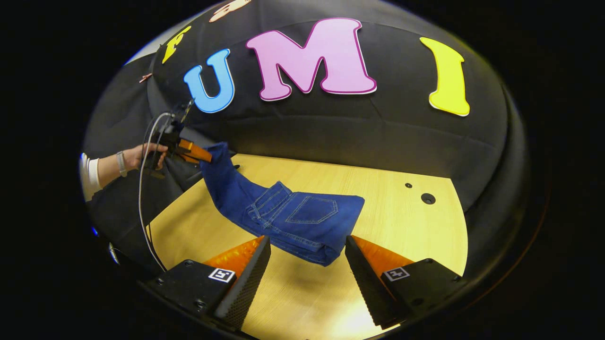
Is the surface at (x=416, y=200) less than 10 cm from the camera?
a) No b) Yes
a
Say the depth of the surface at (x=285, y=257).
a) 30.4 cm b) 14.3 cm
a
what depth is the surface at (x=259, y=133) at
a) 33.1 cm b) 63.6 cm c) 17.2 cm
b
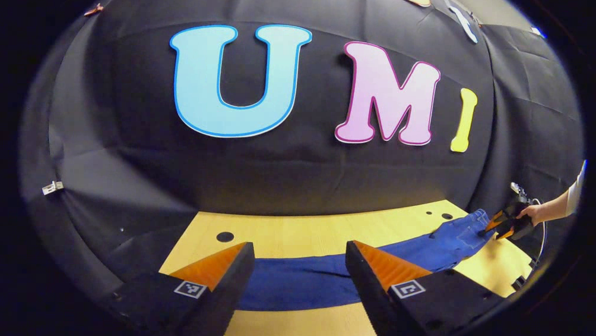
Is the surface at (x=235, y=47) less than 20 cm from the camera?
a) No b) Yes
a
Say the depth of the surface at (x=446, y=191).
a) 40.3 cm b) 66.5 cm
b
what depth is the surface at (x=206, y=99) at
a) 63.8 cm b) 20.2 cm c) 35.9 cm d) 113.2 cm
c
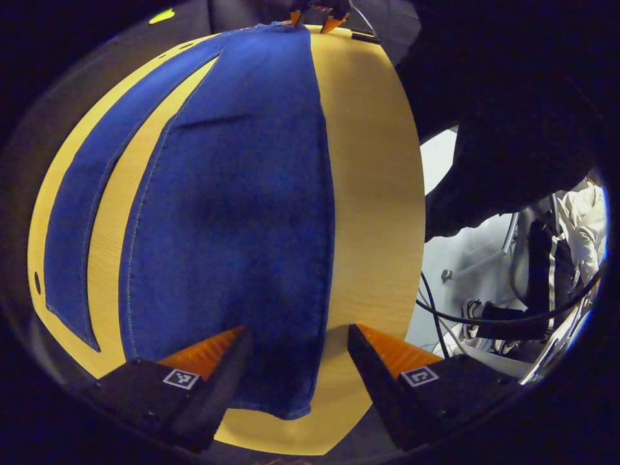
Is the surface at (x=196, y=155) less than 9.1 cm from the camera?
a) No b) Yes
a
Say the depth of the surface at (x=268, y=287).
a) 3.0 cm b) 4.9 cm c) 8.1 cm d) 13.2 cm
d
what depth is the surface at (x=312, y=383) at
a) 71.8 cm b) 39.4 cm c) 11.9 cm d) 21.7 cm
c
